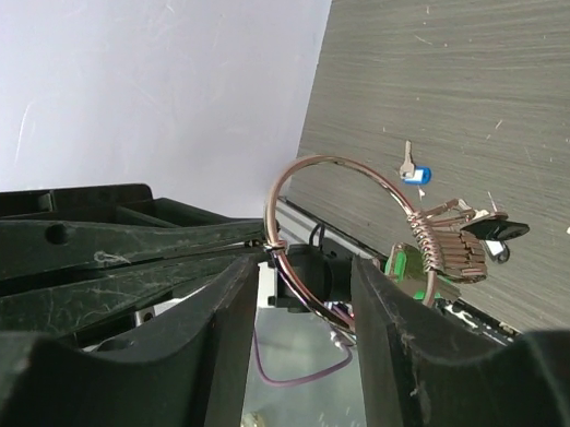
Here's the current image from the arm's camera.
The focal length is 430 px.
**Question:** From the camera's own point of view, is the blue-tagged key at (420,176) toward its right or left?
**Answer:** right

**Question:** Is the right half of the image free of the blue-tagged key at (420,176)?
**Answer:** no

